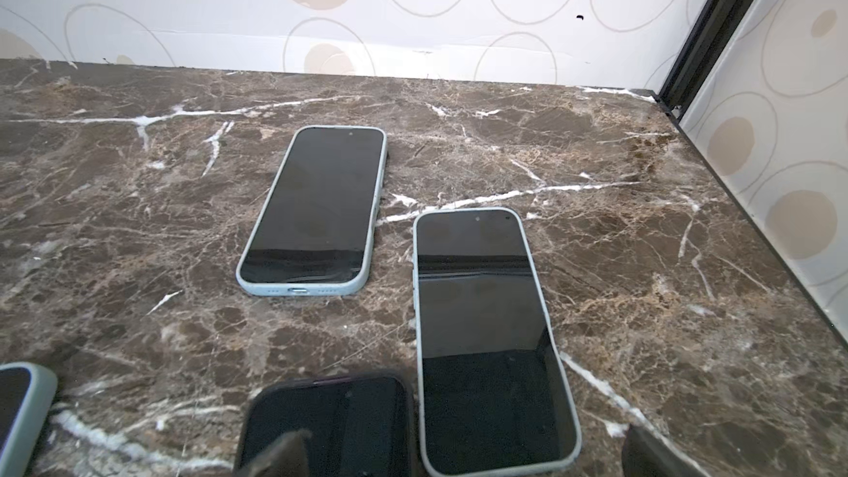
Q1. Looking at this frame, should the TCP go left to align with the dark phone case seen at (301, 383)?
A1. yes

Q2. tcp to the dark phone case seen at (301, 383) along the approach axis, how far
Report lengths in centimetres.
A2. approx. 5.3 centimetres

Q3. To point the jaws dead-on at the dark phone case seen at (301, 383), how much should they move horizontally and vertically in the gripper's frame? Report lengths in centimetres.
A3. left: 7.6 centimetres; down: 3.1 centimetres

